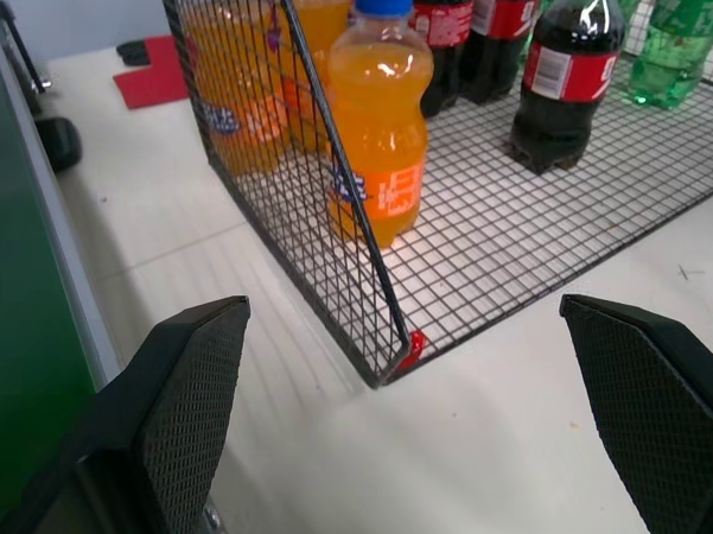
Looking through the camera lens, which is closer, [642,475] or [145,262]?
[642,475]

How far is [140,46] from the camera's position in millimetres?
534

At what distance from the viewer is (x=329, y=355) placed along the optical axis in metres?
0.260

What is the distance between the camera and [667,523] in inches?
2.64

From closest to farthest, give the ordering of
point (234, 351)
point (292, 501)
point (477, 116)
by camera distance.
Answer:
point (234, 351) → point (292, 501) → point (477, 116)

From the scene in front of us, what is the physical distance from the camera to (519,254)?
310 millimetres

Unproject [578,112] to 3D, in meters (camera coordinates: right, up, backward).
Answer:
(0.161, 0.113, -0.332)

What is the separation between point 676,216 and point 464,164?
162 millimetres

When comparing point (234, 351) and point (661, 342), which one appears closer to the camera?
point (661, 342)

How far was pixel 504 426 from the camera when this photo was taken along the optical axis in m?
0.229

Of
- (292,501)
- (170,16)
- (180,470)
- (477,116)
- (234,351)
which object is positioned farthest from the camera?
(477,116)

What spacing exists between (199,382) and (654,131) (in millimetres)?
477

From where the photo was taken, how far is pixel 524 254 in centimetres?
31.0

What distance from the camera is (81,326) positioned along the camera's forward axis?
179 mm

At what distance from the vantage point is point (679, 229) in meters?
0.323

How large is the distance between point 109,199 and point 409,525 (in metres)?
0.315

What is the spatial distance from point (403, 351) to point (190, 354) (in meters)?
0.165

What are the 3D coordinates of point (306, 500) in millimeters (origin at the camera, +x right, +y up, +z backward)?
(-22, -105, -208)

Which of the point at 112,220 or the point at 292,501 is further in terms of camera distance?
the point at 112,220

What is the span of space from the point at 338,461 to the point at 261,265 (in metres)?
0.141

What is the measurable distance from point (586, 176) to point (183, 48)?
321 millimetres

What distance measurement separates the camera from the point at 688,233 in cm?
32.1

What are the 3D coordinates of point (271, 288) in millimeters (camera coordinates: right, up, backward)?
(-54, -14, -295)
